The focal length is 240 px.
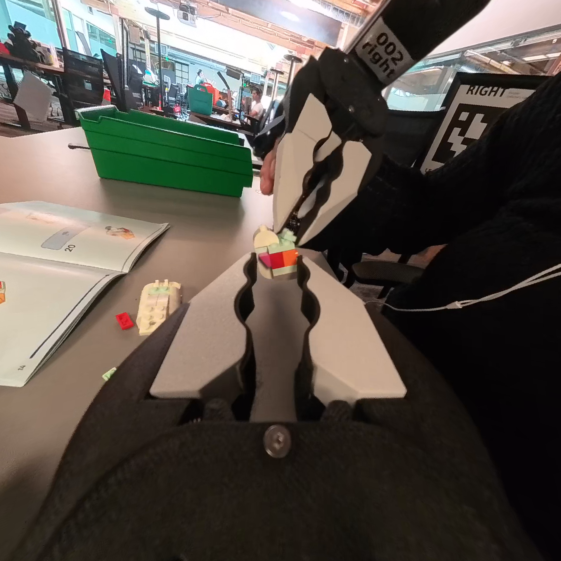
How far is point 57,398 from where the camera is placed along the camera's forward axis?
0.142m

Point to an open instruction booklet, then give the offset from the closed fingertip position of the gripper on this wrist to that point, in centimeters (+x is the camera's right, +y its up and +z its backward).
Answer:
[60,267], offset (-20.3, -0.3, -6.5)

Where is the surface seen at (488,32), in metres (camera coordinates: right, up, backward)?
(2.786, 3.313, -3.146)

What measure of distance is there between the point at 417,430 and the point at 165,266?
27.4 cm

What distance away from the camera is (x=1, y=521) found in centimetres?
10.1

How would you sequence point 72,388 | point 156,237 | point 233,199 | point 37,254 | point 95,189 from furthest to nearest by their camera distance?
1. point 233,199
2. point 95,189
3. point 156,237
4. point 37,254
5. point 72,388

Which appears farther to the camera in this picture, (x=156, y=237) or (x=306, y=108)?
(x=156, y=237)

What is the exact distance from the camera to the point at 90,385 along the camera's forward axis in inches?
5.98

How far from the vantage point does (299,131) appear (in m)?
0.156

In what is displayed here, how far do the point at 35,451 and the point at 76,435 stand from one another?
11.5 cm

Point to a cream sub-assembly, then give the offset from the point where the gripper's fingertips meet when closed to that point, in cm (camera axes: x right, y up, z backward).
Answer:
(156, 306), offset (-9.6, -3.5, -3.0)

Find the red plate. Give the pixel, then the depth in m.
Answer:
(124, 320), 0.191 m

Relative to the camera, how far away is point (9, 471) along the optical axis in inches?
4.46

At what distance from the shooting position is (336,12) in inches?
166.36

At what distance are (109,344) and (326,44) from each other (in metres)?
6.692

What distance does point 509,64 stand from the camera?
335.9 centimetres

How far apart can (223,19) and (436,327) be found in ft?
23.499

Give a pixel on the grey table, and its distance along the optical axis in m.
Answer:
(197, 218), 0.389 m

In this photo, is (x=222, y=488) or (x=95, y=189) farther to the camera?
(x=95, y=189)

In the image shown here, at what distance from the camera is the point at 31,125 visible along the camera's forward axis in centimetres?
327.2

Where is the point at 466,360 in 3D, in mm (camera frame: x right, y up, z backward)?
(163, -71, -207)
